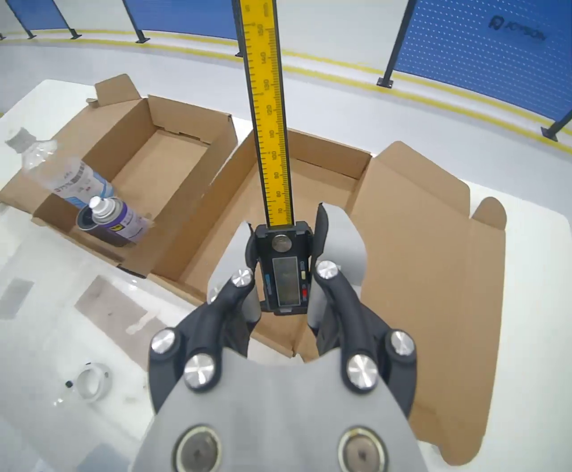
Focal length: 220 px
Input: Tell me if the box @ x=330, y=179 is farther away than the caliper @ x=270, y=134. Yes or no?
Output: yes
Input: How much is the distance from the caliper @ x=270, y=134 to the box @ x=330, y=179?
Output: 327 millimetres
Input: How far is the surface at x=412, y=312 from where the picture was taken?
Output: 263 millimetres
